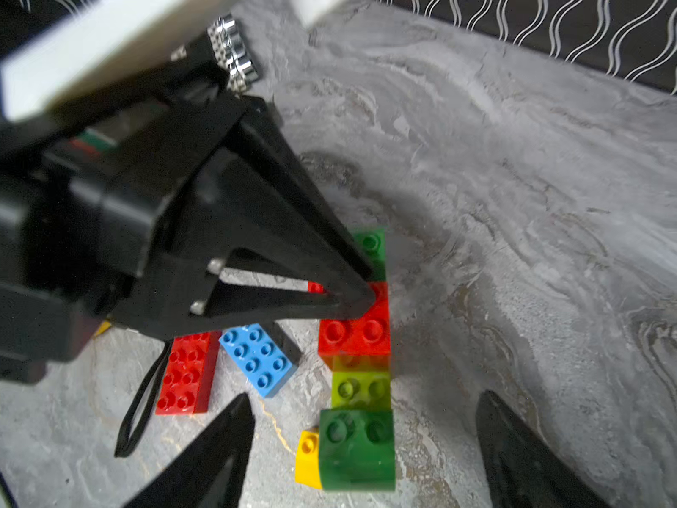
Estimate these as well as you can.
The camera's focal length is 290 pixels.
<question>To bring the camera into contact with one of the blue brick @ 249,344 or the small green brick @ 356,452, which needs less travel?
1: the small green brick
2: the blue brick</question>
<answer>1</answer>
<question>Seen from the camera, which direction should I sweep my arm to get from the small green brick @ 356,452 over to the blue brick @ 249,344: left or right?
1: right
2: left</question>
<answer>2</answer>
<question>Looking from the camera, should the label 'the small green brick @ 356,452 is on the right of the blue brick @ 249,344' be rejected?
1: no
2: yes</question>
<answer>1</answer>
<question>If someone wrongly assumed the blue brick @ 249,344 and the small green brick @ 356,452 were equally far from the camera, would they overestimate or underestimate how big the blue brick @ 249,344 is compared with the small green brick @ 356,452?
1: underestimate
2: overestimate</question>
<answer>1</answer>
